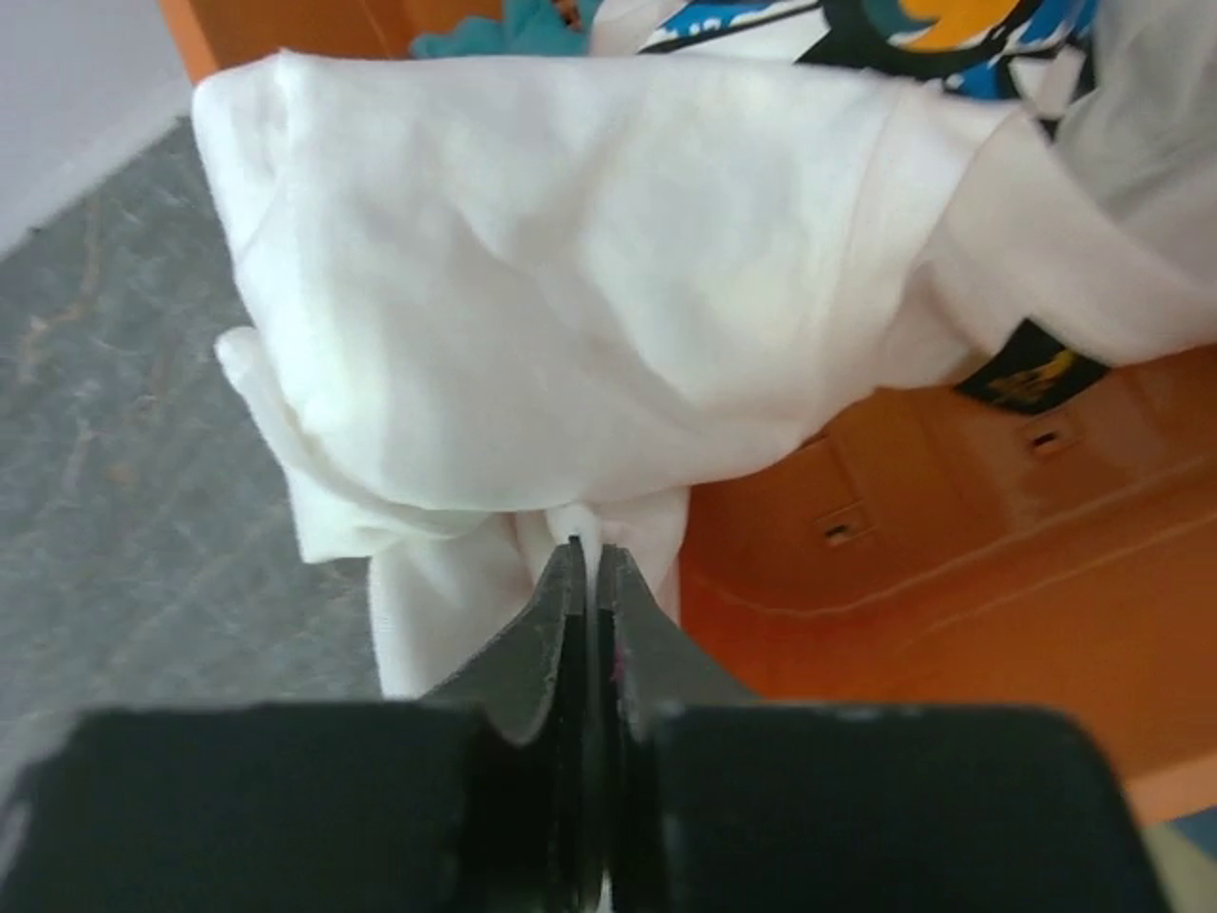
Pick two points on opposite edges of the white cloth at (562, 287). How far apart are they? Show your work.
Real size ~ 19.2 cm
Opposite edges: (251, 410), (1016, 109)
Apparent size = sqrt((1016 - 251)**2 + (410 - 109)**2) = 822 px
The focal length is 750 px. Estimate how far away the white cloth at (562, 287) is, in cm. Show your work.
Depth = focal length * real size / apparent size = 750 * 19.2 / 822 = 17.5 cm
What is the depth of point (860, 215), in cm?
17.3
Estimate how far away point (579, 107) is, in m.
0.164
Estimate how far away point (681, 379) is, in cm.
17.3
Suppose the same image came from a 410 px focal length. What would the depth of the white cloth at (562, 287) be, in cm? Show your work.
Depth = focal length * real size / apparent size = 410 * 19.2 / 822 = 9.6 cm
